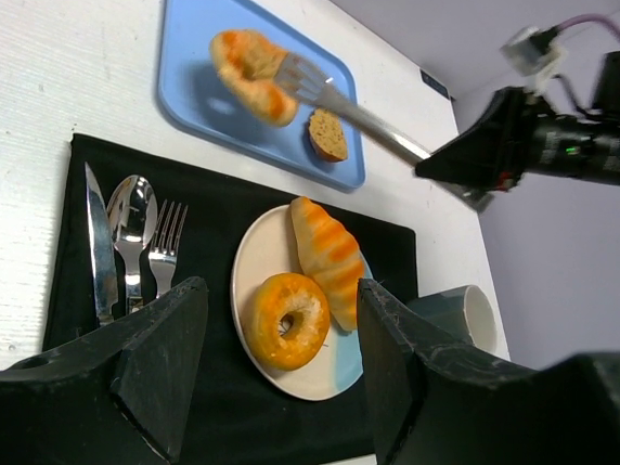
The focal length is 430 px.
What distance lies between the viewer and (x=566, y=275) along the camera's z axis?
800mm

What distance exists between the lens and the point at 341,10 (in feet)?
2.44

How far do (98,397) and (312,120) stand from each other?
1.694ft

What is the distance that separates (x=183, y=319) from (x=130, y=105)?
0.34 m

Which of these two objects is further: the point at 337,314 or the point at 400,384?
the point at 337,314

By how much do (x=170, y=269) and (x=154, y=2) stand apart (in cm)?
29.9

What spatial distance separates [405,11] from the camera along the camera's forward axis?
2.535 ft

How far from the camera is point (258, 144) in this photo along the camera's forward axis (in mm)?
493

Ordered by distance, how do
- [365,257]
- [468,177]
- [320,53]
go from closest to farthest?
[468,177] < [365,257] < [320,53]

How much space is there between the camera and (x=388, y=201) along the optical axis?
2.143 ft

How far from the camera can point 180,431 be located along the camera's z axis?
11.5 cm

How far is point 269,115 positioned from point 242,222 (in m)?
0.11

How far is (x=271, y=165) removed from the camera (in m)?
0.50

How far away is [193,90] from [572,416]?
0.47 metres

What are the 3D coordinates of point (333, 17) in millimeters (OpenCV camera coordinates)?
(38, -358, 713)

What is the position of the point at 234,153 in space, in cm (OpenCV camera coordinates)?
(-8.3, -8.7, 46.6)

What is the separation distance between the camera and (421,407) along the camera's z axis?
0.07 meters

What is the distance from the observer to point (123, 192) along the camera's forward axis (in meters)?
0.33

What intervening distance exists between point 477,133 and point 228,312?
0.978ft

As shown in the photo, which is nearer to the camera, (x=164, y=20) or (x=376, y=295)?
(x=376, y=295)

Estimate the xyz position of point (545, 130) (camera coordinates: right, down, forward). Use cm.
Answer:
(22.1, -9.6, 40.6)

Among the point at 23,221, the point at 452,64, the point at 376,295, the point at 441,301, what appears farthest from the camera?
the point at 452,64

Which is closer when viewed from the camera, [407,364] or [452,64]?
[407,364]
